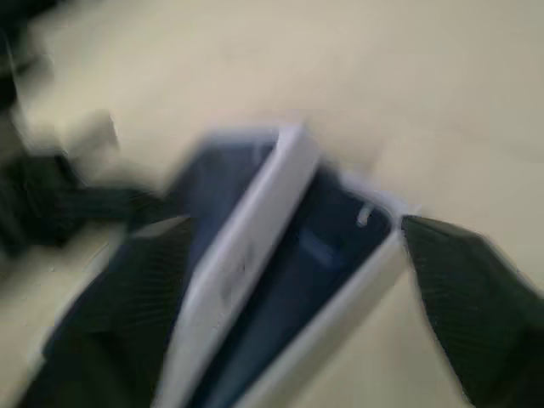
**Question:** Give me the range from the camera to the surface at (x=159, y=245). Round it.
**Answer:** 3 inches

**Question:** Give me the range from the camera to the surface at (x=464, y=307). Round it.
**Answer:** 3 inches

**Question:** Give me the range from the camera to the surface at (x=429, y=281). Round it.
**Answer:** 3 inches

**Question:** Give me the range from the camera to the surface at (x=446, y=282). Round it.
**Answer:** 3 inches

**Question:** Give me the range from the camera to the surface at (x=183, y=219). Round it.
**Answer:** 4 inches

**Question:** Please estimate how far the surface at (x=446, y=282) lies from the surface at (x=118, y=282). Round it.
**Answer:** 3 inches

